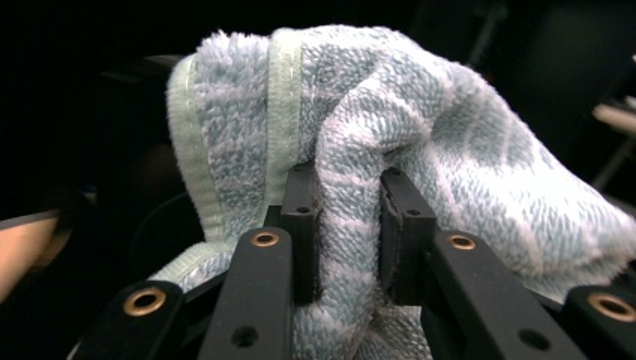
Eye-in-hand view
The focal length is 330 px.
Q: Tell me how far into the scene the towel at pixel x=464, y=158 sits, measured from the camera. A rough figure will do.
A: 105 millimetres
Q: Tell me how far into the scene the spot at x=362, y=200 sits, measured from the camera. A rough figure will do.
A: 87 millimetres
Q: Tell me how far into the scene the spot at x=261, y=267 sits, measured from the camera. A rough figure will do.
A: 62 millimetres
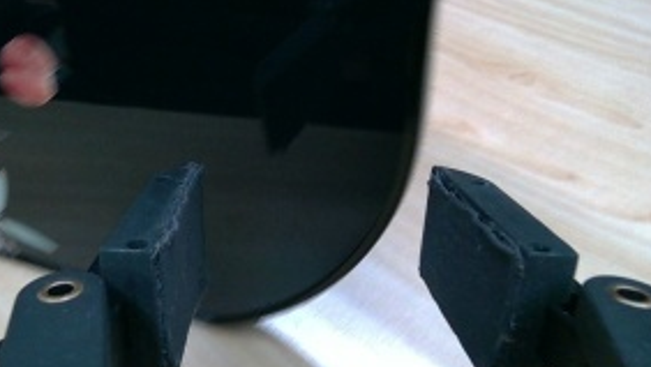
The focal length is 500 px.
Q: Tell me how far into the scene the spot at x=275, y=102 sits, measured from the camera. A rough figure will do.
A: 113 millimetres
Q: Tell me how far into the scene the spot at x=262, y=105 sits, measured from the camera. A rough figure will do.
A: 115 millimetres
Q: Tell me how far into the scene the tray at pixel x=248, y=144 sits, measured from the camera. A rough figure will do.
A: 119 millimetres
